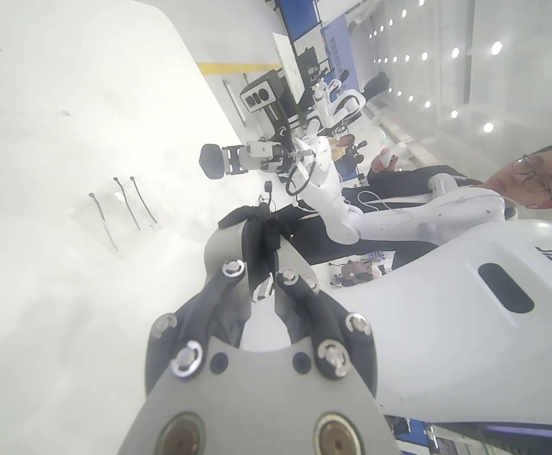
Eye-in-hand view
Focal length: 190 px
Depth comparison of point [105, 278] and point [411, 112]: the farther is point [411, 112].
Point [97, 356] and point [474, 107] differ in depth, and the closer of them is point [97, 356].
Measured from the camera, point [53, 226] is 0.252 m away.
The camera's distance to point [88, 327] comes out to 0.258 m.
Point [326, 436] has a depth from the camera of 0.046 m.
